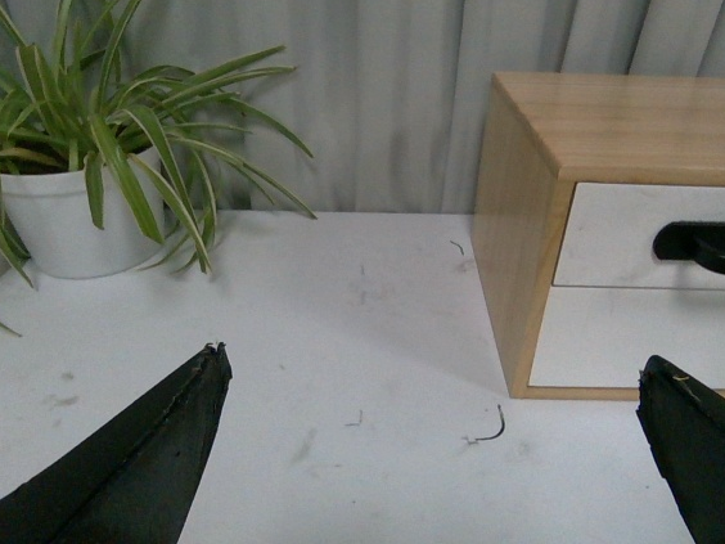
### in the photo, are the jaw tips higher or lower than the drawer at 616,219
lower

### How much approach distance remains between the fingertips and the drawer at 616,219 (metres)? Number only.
0.218

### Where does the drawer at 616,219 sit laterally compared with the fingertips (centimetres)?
right by 14.5

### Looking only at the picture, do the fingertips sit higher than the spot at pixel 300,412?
yes

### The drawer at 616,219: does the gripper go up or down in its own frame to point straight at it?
down

